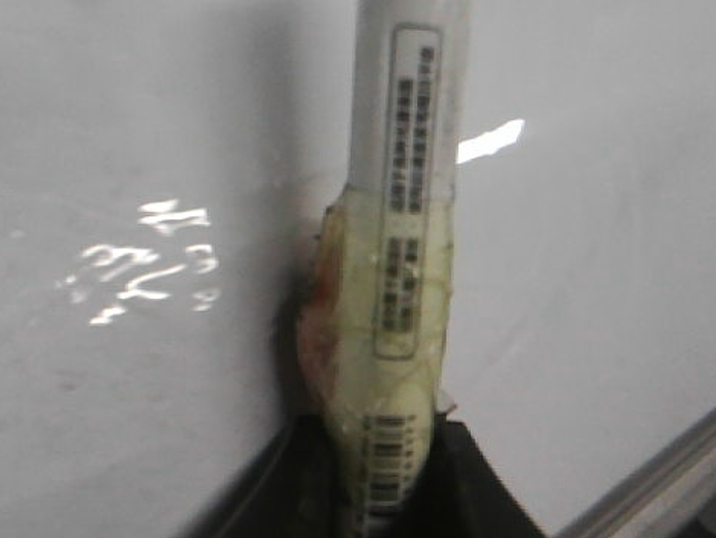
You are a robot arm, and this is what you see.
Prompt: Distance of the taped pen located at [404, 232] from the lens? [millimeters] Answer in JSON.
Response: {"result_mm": 96}

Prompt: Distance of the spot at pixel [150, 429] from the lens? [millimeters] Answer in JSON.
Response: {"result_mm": 113}

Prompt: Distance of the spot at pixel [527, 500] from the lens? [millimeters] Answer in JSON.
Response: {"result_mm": 162}

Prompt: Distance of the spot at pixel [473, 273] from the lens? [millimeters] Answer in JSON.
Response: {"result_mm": 150}

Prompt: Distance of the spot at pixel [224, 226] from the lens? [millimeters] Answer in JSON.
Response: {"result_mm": 118}

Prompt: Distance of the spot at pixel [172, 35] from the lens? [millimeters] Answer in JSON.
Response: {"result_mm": 113}

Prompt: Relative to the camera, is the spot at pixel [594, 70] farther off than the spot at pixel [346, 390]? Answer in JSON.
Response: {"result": true}

